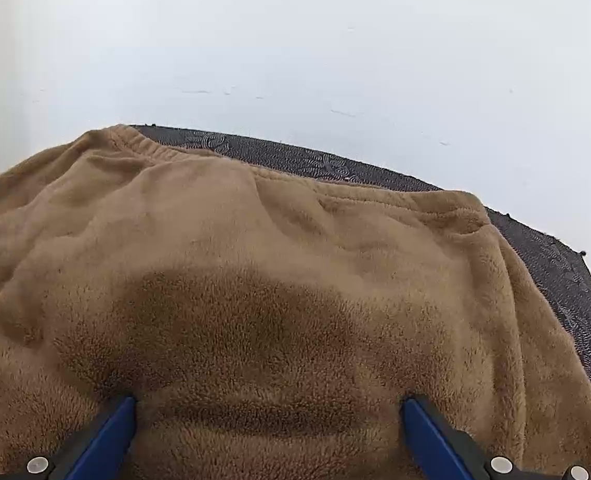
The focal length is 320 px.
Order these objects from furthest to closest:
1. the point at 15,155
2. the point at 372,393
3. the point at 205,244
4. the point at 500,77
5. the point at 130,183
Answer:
the point at 15,155
the point at 500,77
the point at 130,183
the point at 205,244
the point at 372,393

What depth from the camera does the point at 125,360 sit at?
0.322 ft

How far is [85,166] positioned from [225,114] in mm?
238

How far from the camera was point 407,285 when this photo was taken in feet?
0.476

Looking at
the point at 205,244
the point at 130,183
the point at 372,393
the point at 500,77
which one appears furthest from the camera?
the point at 500,77

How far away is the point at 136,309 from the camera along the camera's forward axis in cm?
11.1

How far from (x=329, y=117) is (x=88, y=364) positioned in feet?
1.258

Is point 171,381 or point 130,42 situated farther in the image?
point 130,42

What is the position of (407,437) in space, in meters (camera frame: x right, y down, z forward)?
(0.040, 0.065, 0.089)

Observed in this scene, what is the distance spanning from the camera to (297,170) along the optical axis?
341 millimetres

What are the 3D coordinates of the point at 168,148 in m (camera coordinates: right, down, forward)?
(-0.106, -0.082, 0.253)

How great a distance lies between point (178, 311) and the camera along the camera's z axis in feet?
0.373

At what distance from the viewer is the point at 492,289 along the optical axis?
0.500 ft

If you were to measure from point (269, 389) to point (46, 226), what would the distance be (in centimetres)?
16.6

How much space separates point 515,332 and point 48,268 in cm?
23.1

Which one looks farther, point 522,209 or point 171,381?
point 522,209

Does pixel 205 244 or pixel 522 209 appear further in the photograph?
pixel 522 209

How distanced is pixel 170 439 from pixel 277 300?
65 mm

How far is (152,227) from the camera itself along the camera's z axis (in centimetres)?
15.4

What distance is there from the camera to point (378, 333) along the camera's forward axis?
0.382 feet

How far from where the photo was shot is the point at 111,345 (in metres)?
0.100

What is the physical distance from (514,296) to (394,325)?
0.096m

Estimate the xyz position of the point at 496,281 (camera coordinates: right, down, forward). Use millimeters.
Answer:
(115, 18, 156)
